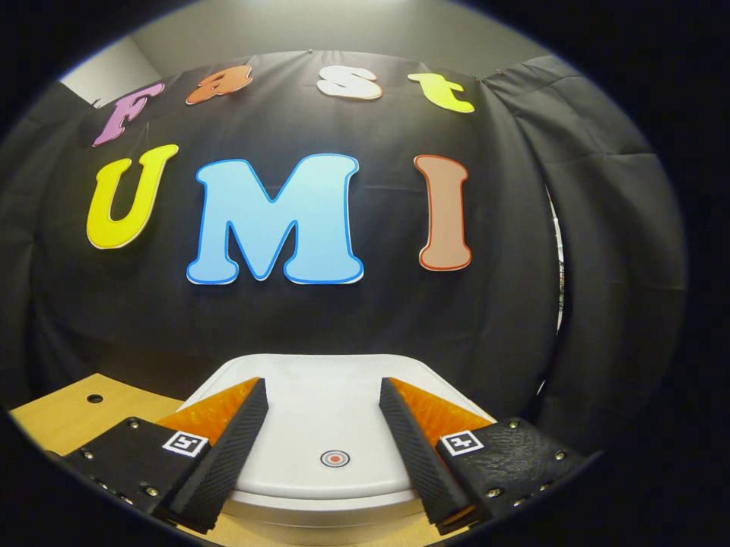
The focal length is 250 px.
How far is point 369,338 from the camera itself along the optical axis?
1.592 feet

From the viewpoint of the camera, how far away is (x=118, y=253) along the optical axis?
33.7cm

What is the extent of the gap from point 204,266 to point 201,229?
3.46 inches

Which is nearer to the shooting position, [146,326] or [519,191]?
[146,326]

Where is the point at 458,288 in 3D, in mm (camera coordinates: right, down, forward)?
(227, 38, 547)

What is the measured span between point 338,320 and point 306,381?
10.47 inches

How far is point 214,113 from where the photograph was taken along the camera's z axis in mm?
403

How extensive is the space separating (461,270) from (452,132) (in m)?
0.44

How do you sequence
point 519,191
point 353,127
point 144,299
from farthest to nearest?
1. point 519,191
2. point 353,127
3. point 144,299

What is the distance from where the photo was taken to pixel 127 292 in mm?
350

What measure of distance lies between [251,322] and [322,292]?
0.514ft

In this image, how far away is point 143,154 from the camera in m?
0.35

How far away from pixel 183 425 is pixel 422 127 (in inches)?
28.67

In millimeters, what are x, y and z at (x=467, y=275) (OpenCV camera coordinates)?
(251, 3, 552)

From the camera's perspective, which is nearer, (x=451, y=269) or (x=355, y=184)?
(x=355, y=184)

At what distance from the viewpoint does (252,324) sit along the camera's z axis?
0.42m

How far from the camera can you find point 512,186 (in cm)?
55.9

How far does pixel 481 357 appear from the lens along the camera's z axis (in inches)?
22.55

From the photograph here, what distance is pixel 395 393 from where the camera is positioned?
12.7 centimetres

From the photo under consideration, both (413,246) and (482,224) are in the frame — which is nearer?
(413,246)

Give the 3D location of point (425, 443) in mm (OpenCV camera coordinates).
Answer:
(29, 78, 74)

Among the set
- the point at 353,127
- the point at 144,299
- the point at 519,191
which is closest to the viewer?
the point at 144,299

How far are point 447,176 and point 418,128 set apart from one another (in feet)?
0.56
